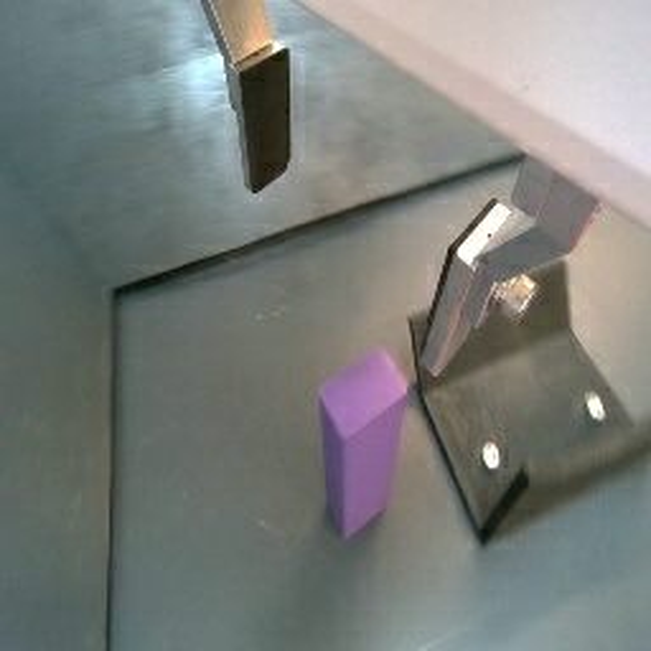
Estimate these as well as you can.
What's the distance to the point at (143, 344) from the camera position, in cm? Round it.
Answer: about 31 cm
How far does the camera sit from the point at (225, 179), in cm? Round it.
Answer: about 33 cm
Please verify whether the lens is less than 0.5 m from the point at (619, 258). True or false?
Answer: true
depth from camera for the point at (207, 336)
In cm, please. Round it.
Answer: about 31 cm
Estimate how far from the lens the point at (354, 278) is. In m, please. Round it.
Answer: about 0.33 m
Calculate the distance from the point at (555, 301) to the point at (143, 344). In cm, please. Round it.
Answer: about 31 cm
